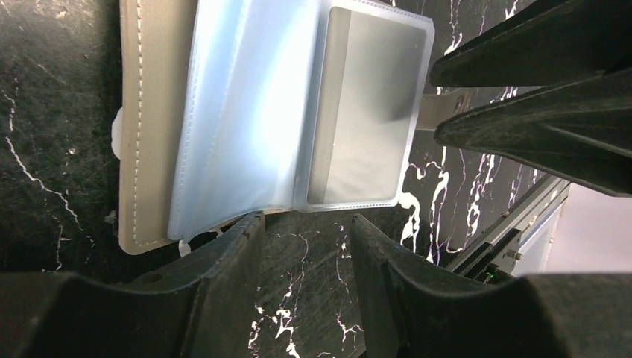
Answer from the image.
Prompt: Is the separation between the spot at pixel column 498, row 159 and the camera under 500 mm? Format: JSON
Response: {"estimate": true}

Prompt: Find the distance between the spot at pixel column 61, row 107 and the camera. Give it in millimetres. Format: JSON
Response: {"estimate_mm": 95}

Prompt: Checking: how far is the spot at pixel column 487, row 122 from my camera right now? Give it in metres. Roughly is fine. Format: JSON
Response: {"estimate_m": 0.12}

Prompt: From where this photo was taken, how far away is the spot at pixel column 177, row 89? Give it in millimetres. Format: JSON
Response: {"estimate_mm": 106}

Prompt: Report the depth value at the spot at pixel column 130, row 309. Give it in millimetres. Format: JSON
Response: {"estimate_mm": 45}

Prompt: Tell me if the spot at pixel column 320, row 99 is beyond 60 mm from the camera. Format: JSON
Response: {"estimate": true}

